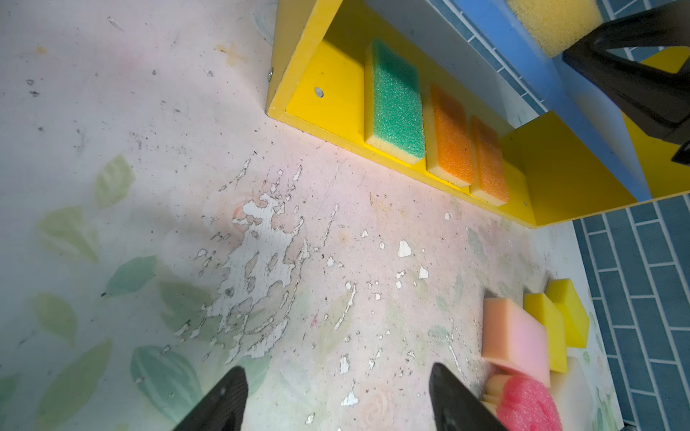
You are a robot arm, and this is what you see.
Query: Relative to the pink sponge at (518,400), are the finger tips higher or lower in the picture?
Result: higher
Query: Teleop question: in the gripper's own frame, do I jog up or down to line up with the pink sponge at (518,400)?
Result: down
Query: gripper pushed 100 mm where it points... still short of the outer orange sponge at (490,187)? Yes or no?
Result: yes
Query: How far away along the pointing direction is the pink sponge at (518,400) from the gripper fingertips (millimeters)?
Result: around 92 mm
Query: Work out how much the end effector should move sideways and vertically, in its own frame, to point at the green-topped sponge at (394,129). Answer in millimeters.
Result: right: 61 mm, up: 68 mm
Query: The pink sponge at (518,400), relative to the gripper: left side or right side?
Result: right
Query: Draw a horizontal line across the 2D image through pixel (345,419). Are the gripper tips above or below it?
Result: above
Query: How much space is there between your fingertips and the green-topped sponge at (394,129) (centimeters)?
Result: around 22.0 cm
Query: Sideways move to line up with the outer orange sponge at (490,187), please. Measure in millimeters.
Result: right: 215 mm
